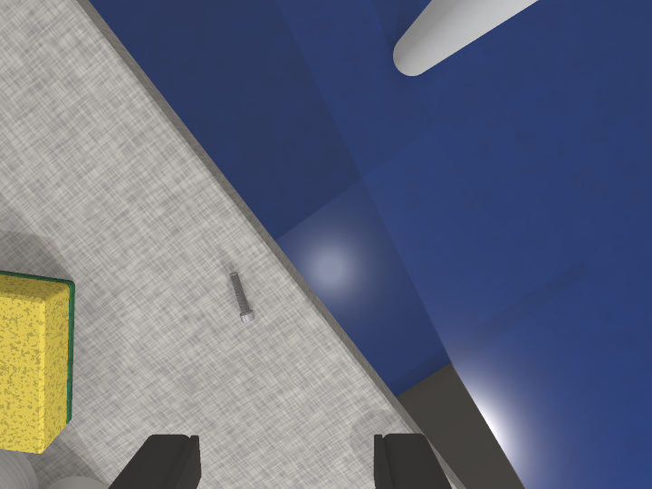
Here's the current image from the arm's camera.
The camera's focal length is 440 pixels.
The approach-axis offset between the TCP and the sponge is 0.160 metres.
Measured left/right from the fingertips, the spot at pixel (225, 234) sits 0.057 metres to the left.
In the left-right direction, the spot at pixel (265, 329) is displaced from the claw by 0.033 metres to the left.
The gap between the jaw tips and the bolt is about 0.197 metres.
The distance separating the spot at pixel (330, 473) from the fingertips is 0.264 metres.
